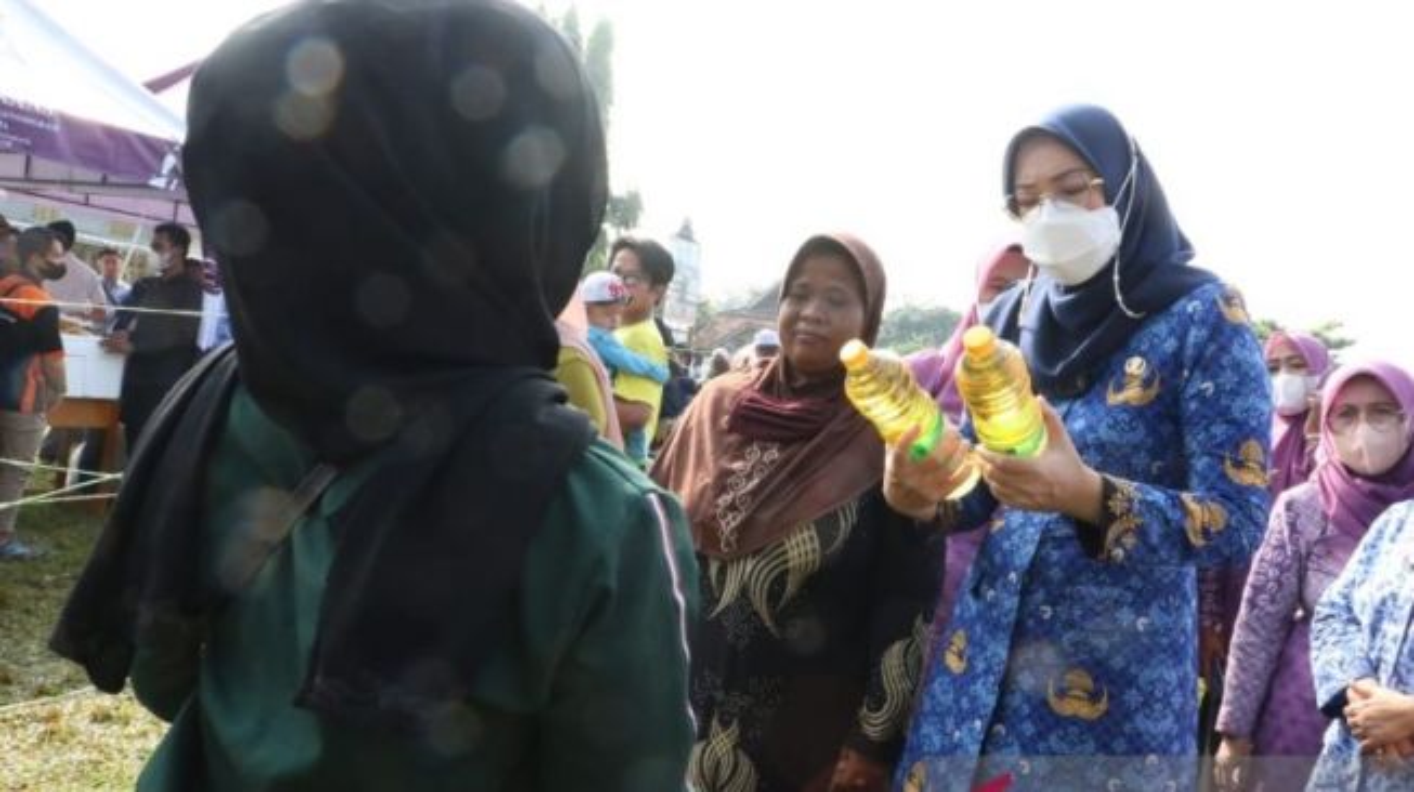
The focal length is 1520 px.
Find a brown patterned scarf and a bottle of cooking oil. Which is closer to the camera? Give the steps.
Brown patterned scarf: pixel (774, 442), depth ≈ 238.3 cm
Bottle of cooking oil: pixel (897, 403), depth ≈ 192.3 cm
Depths: 192.3 < 238.3
Answer: bottle of cooking oil
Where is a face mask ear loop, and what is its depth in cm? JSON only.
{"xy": [1124, 221], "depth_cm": 206.6}
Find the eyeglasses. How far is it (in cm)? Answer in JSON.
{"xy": [1059, 191], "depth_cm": 208.4}
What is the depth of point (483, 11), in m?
1.282
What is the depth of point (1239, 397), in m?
1.925
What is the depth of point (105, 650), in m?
1.423
